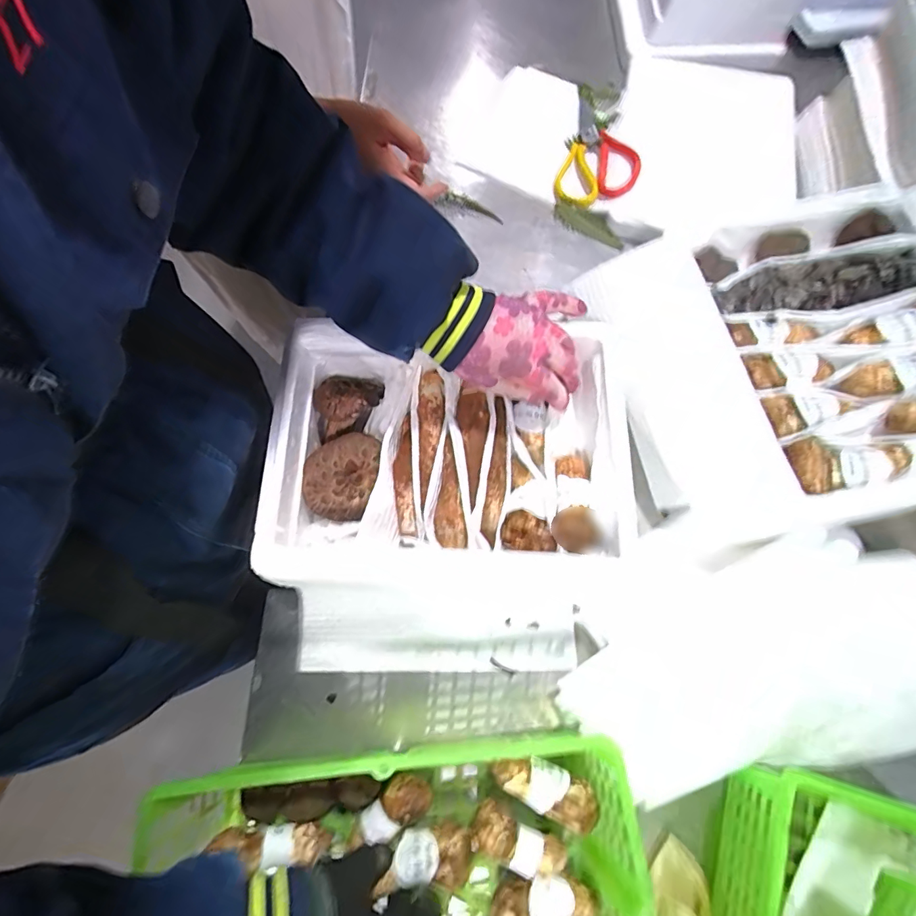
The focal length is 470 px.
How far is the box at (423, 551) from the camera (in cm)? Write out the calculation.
Opposite edges: (263, 470), (631, 470)
Real span ≈ 34.1 cm
Apparent span = 631 − 263 = 368 px
Depth = focal length × real span ÷ apparent span = 470 × 34.1 ÷ 368 = 43.6 cm
